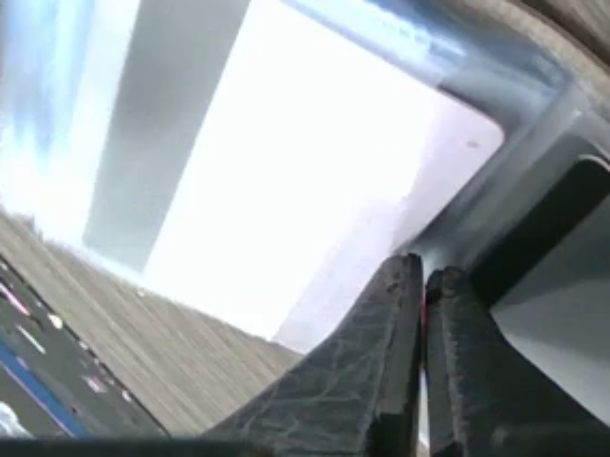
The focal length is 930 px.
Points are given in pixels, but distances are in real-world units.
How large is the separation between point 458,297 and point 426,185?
0.053ft

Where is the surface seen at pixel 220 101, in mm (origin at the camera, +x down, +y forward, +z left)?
(-18, 133, 11)

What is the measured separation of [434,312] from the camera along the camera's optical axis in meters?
0.12

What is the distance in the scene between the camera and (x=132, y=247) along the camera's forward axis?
17.5cm

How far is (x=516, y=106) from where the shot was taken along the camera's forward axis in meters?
0.11

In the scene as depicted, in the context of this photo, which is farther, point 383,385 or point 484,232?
point 484,232

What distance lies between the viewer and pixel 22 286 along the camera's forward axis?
29.1 centimetres

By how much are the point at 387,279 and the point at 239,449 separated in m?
0.10

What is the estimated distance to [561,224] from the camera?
0.402 ft

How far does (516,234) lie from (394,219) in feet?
0.06

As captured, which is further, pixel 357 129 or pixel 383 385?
pixel 357 129

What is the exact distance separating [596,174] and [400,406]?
4.1 centimetres

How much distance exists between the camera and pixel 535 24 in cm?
10.8

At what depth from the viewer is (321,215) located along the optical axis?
143mm

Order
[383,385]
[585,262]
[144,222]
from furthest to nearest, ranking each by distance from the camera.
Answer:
[144,222]
[585,262]
[383,385]

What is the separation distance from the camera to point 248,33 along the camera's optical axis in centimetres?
12.0

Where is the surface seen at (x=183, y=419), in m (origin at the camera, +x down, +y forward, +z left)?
(0.055, 0.280, 0.034)

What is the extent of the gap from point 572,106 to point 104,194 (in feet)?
0.28

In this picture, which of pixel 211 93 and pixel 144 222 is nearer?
pixel 211 93

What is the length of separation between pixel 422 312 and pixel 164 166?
4.8 cm

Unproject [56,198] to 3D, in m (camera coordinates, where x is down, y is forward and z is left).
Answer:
(-0.006, 0.172, 0.043)

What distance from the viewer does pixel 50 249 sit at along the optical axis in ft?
0.85

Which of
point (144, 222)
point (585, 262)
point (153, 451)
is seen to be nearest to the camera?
point (153, 451)
